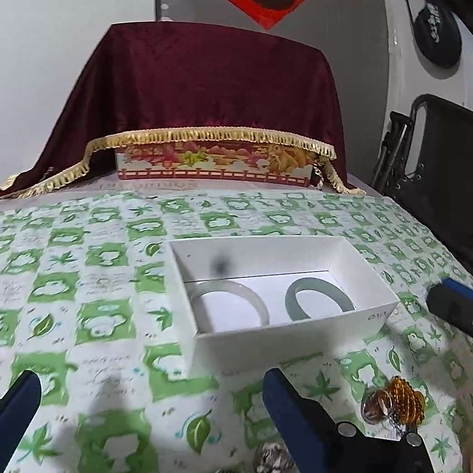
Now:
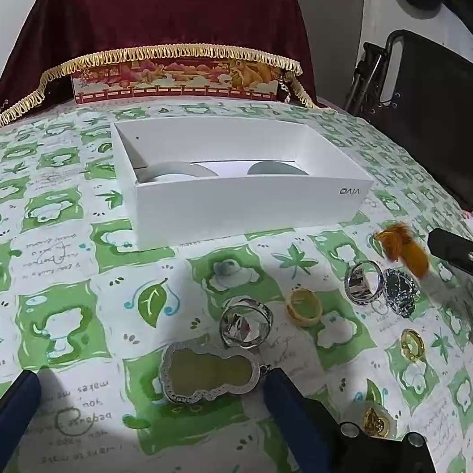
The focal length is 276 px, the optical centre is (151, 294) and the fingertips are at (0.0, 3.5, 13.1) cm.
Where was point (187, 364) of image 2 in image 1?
out of view
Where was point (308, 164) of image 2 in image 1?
[341, 275]
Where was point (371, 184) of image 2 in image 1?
[396, 301]
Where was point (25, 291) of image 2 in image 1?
[83, 410]
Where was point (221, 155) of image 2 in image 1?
[263, 272]
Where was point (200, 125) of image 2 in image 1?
[247, 245]
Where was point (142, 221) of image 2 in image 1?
[196, 361]
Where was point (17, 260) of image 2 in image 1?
[74, 375]
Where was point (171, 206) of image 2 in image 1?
[222, 352]
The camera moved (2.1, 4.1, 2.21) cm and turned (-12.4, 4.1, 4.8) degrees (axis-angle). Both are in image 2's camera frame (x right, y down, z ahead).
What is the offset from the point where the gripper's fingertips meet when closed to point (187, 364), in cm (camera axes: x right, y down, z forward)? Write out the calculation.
Match in image 1: out of view, so can't triangulate
Estimated depth ≈ 11.4 cm
Right of the camera = (x - centre x) * depth / focal length = (187 - 151) * 11.4 / 276 = 1.5 cm
Down from the camera = (y - centre y) * depth / focal length = (364 - 294) * 11.4 / 276 = 2.9 cm
Offset = (right, down, depth) - fingertips = (1.5, 2.9, 11.4) - (0.0, 3.5, 13.1) = (1.5, -0.6, -1.7) cm
Between the fingers? yes
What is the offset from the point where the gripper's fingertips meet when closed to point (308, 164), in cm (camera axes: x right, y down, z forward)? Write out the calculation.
Match in image 1: (341, 275)
Lens distortion: too large to triangulate
Estimated depth ≈ 21.3 cm
Right of the camera ≈ 15.2 cm
Down from the camera ≈ -12.5 cm
Offset = (right, down, depth) - fingertips = (15.2, -12.5, 21.3) - (0.0, 3.5, 13.1) = (15.2, -16.0, 8.2) cm
Between the fingers? no
